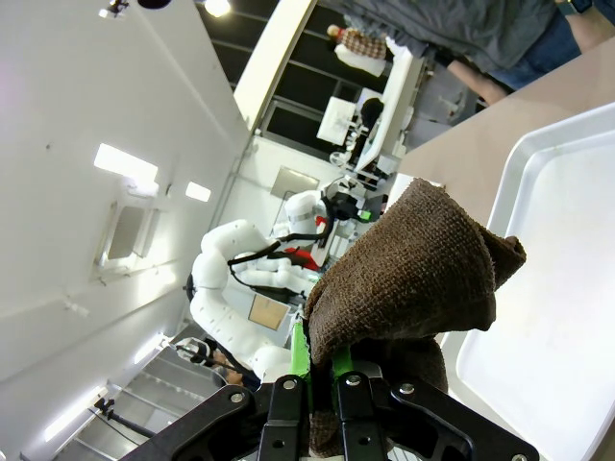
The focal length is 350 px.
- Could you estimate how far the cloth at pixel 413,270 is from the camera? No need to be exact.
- About 10 centimeters.
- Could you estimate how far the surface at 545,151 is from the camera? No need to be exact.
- About 39 centimeters.
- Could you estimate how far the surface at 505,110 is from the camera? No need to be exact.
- About 53 centimeters.
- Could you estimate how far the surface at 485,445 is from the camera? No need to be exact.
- About 6 centimeters.
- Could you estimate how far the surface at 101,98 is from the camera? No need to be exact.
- About 195 centimeters.
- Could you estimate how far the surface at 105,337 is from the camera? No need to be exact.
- About 314 centimeters.
